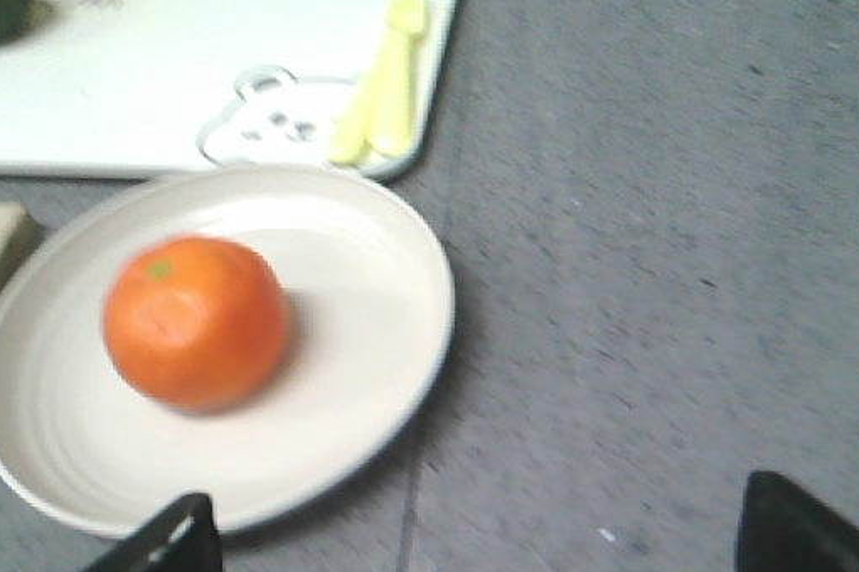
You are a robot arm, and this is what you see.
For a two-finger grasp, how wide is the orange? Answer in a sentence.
For the orange, the width is 0.068 m.
